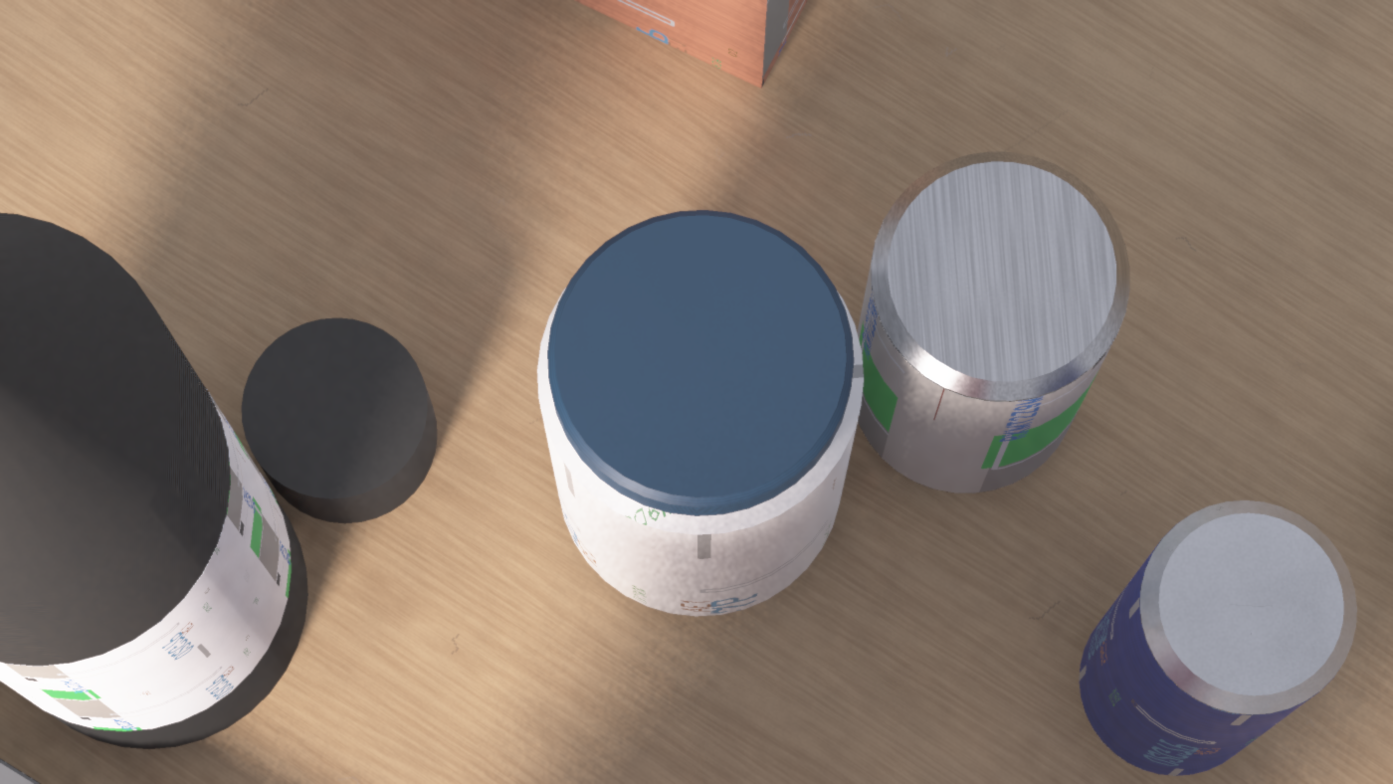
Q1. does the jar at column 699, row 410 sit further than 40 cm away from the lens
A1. yes

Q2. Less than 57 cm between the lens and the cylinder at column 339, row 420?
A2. no

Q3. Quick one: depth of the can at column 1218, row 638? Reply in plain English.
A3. From the look of it, the can at column 1218, row 638 is 76.3 cm from the camera.

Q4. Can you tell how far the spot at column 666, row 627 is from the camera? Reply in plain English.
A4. The spot at column 666, row 627 is at a depth of 89.9 cm.

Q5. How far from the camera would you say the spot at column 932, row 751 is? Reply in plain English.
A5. Along the camera's viewing axis, the spot at column 932, row 751 is 89.0 cm out.

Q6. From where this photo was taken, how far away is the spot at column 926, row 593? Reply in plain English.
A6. From the look of it, the spot at column 926, row 593 is 90.1 cm from the camera.

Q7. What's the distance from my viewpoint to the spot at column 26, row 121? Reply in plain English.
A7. In this image, the depth of the spot at column 26, row 121 is roughly 93.4 cm.

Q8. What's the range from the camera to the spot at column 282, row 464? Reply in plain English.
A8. From the viewpoint of this photo, the spot at column 282, row 464 is 87.4 cm away.

